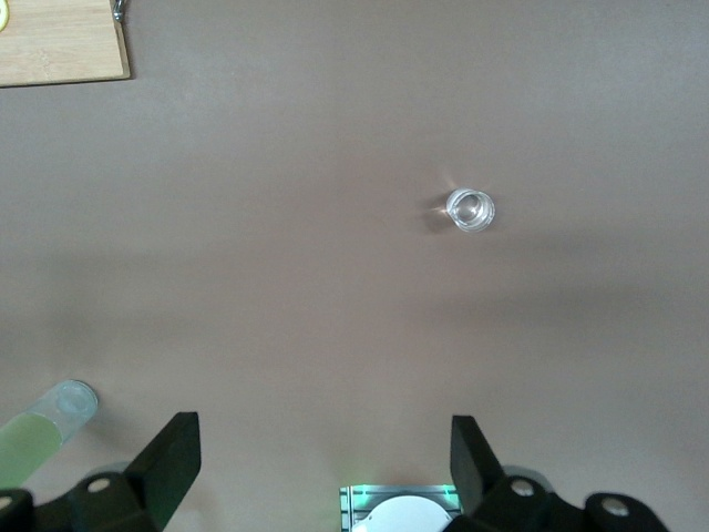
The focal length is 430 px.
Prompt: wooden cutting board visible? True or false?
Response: true

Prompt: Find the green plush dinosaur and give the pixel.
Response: green plush dinosaur not visible

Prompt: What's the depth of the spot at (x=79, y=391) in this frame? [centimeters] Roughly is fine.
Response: 64

